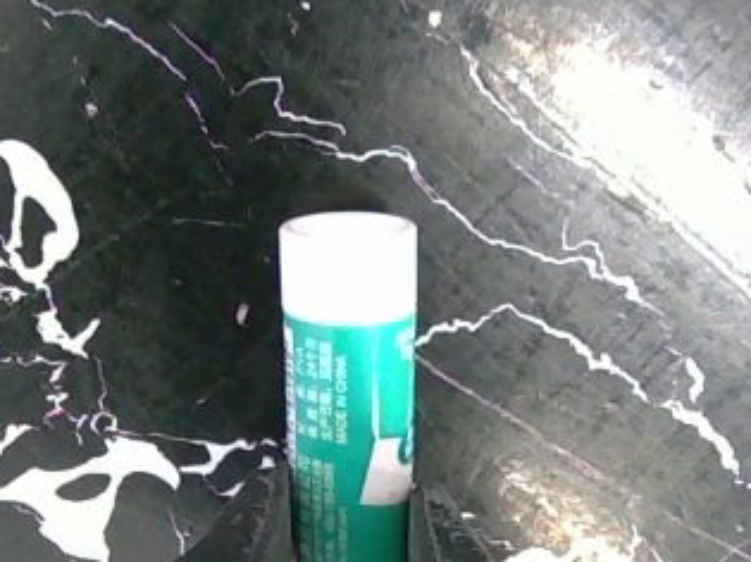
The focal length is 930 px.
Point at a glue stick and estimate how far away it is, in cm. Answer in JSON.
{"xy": [349, 263], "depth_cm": 12.5}
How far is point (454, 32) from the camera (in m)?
0.14
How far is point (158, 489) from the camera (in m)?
0.16
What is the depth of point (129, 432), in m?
0.16
